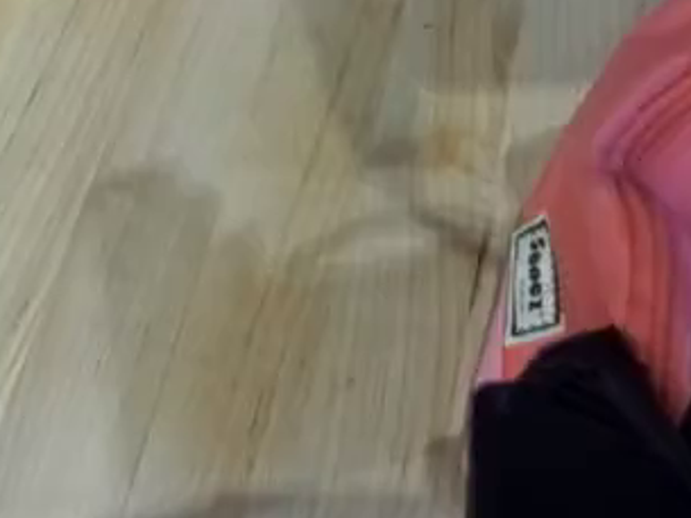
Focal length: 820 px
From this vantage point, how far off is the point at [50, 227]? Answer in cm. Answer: Approx. 29.7 cm
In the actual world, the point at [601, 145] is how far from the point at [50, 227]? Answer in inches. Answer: Approx. 7.5 in
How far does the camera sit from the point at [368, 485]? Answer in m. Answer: Approx. 0.251 m
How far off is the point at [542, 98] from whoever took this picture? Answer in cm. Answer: Approx. 30.0 cm
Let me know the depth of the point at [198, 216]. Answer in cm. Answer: Approx. 29.4 cm
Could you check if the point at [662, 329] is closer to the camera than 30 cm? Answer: Yep
